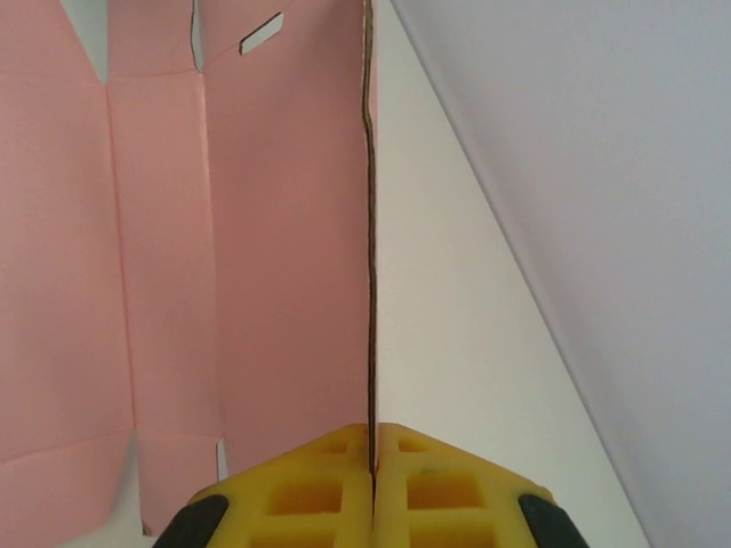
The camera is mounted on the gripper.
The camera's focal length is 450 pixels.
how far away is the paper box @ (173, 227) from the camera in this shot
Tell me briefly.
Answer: The scene depth at the paper box @ (173, 227) is 19.7 centimetres.
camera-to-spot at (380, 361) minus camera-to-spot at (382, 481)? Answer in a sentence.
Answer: The camera's distance to the spot at (380, 361) is greater than its distance to the spot at (382, 481) by 26.5 centimetres.
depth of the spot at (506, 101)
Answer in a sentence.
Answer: Relative to the camera, the spot at (506, 101) sits at a depth of 55.1 centimetres.
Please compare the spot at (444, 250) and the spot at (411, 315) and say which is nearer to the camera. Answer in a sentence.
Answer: Looking at the spot at (444, 250) and the spot at (411, 315), the camera sits closer to the spot at (411, 315).
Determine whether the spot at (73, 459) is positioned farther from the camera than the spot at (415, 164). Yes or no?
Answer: No.
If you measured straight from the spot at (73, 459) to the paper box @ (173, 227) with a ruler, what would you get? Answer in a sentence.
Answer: The distance of the spot at (73, 459) from the paper box @ (173, 227) is about 10.2 centimetres.
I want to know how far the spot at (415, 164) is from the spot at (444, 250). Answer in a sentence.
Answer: The straight-line distance between the spot at (415, 164) and the spot at (444, 250) is 9.4 centimetres.
